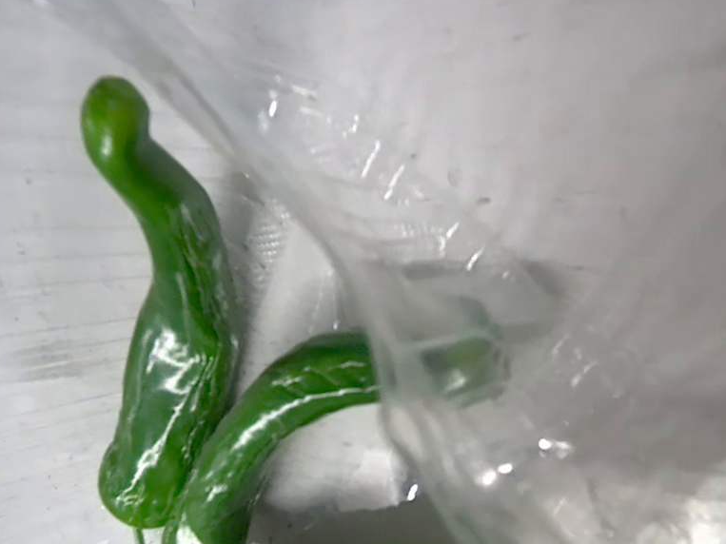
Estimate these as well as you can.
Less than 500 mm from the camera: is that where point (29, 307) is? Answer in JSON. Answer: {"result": true}
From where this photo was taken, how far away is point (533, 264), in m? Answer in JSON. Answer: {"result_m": 0.101}
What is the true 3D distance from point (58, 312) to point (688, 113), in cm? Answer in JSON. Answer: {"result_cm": 15.8}
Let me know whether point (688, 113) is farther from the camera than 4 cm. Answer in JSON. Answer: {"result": true}
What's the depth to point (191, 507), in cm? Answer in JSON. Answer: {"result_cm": 13.9}
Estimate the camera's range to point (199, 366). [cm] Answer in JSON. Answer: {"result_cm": 13.5}
